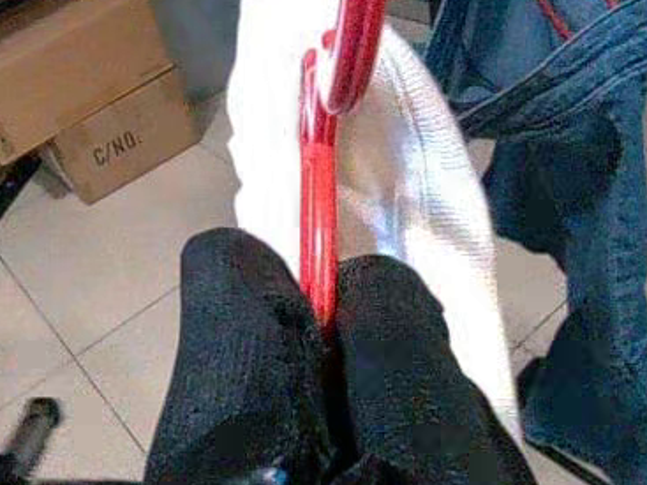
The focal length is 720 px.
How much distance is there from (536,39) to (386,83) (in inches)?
19.80

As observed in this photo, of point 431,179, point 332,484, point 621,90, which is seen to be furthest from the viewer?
point 621,90

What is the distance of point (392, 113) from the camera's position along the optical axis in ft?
0.450

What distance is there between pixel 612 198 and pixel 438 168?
1.096 ft

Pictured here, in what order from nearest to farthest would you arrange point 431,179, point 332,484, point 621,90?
point 332,484, point 431,179, point 621,90

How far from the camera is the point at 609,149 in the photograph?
44.0 centimetres

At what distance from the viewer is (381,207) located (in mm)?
137

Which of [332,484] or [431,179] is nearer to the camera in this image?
[332,484]

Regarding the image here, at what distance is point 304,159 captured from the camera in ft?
0.413

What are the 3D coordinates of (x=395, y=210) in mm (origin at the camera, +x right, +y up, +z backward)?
(14, 6, -138)

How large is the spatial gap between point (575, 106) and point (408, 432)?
0.398 metres

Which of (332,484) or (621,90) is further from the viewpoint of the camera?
(621,90)

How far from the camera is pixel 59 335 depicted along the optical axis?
134.8 cm

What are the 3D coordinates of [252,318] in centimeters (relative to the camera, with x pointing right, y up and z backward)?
(-0.7, -0.8, -7.3)

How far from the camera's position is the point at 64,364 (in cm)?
129.3

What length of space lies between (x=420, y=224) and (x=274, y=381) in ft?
0.257

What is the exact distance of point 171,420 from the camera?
65 mm

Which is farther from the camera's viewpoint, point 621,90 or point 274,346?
point 621,90

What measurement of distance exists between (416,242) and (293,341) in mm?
70

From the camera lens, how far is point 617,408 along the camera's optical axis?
52.3 centimetres

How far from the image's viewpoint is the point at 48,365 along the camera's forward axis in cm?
129.8

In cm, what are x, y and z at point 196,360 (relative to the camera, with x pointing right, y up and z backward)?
(-1.2, -1.1, -6.9)

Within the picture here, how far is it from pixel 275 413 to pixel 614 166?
41.8cm
